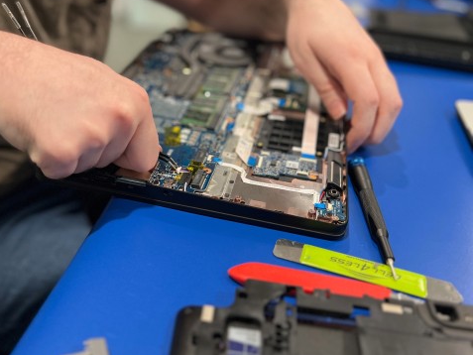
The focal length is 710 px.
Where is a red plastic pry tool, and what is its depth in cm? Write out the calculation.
Location: (307, 281)
Opposite edges: (230, 269), (391, 293)
Span in pixels = sqrt((391 - 230)**2 + (293 - 269)**2) = 163 px
Physical span ~ 14.1 cm
Distance = focal length * physical span / span in pixels = 710 * 14.1 / 163 = 61.4 cm
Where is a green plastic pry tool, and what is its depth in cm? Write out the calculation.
Location: (368, 271)
Opposite edges: (275, 245), (461, 296)
Span in pixels = sqrt((461 - 275)**2 + (296 - 245)**2) = 193 px
Physical span ~ 17.3 cm
Distance = focal length * physical span / span in pixels = 710 * 17.3 / 193 = 63.6 cm
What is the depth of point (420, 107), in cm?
89.5
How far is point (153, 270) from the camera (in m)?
0.621
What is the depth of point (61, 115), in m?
0.592
